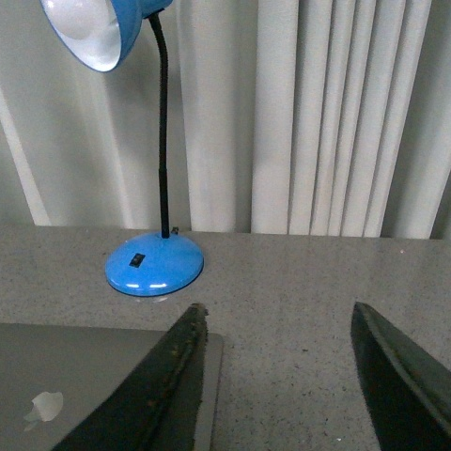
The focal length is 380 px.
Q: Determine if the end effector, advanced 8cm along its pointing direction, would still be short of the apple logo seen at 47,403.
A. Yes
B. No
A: A.
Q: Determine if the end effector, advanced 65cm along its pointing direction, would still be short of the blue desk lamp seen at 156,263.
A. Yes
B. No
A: B.
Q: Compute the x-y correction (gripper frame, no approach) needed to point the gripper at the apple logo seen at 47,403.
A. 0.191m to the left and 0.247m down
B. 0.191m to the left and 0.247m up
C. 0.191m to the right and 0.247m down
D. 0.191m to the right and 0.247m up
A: A.
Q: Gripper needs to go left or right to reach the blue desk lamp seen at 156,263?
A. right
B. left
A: B.
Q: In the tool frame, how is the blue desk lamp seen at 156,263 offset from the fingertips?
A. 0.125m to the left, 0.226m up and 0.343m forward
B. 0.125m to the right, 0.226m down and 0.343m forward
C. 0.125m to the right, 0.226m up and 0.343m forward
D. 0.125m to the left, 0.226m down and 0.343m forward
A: D.
